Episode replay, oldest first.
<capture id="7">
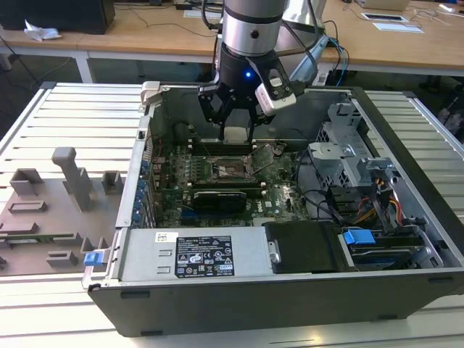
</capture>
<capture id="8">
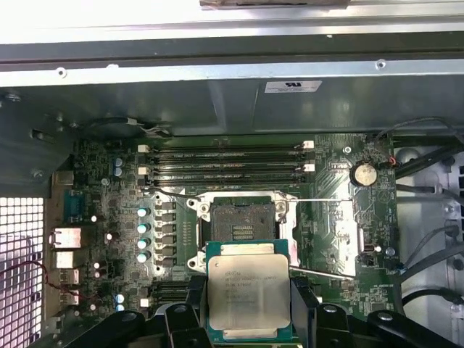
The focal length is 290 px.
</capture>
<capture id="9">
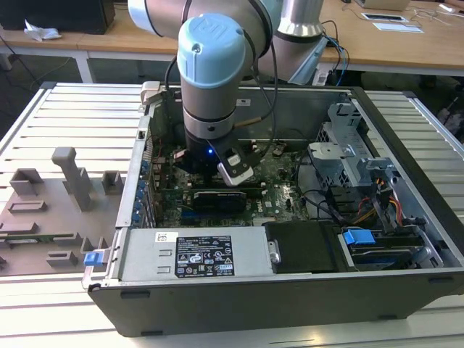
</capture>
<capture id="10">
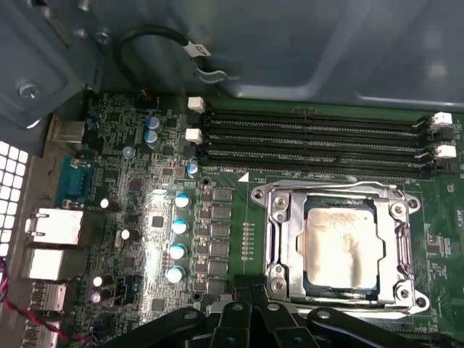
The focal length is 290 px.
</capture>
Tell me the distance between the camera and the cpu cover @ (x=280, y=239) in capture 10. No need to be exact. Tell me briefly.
Maybe 16 cm.
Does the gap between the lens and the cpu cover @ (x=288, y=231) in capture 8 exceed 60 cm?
Nope.
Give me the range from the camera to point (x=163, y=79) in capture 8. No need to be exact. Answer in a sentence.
Its depth is about 12 cm.
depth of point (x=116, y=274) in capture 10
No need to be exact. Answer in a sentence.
It's 16 cm away.
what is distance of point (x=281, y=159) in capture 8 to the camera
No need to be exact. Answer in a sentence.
That's 27 cm.
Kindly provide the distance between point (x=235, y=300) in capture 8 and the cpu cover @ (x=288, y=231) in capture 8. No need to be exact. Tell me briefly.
Somewhere around 12 cm.
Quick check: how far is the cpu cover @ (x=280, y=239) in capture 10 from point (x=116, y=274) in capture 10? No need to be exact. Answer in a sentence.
That's roughly 10 cm.
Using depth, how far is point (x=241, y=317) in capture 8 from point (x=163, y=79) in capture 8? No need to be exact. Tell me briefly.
approx 12 cm
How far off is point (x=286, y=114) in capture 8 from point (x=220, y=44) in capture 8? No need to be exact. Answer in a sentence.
They're about 11 cm apart.
